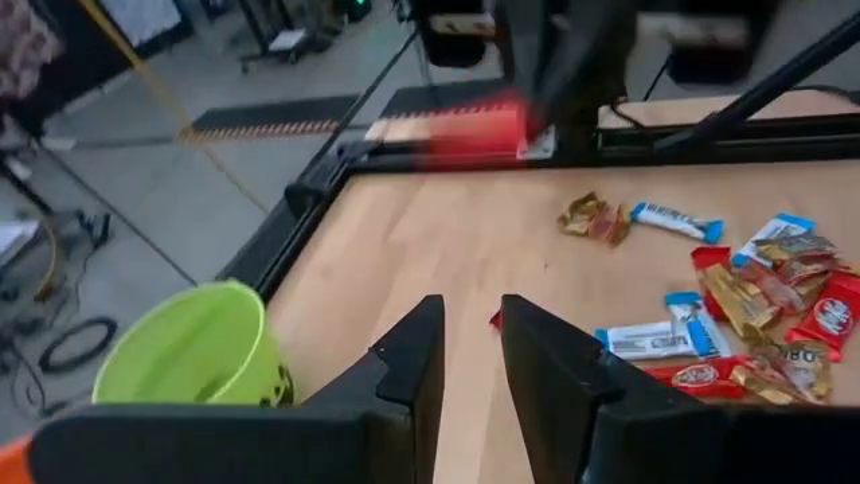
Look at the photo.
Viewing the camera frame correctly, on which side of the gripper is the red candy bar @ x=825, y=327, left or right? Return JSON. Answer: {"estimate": "right"}
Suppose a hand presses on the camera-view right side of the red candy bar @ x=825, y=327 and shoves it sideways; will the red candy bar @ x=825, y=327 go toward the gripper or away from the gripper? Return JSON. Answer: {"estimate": "toward the gripper"}
